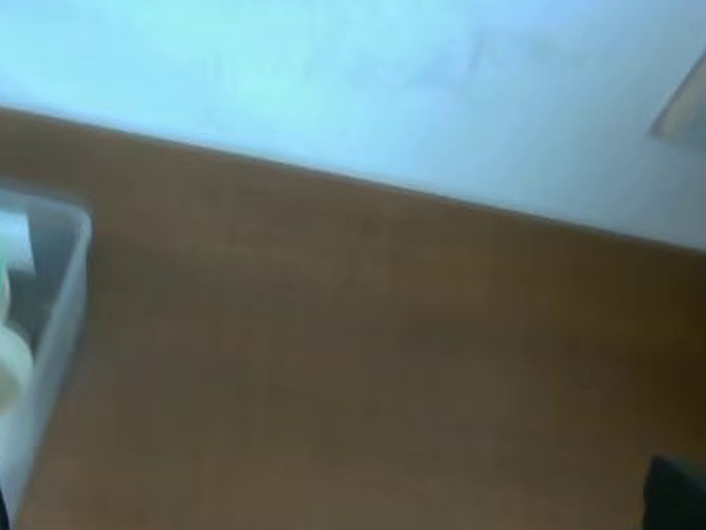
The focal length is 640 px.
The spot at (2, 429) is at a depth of 13.7 inches.
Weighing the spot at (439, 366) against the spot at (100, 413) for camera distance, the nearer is the spot at (100, 413).
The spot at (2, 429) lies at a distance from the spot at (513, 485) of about 14.3 inches.
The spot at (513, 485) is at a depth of 19.6 inches.
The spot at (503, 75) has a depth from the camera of 23.3 inches.
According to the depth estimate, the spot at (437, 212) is 26.7 inches from the camera.
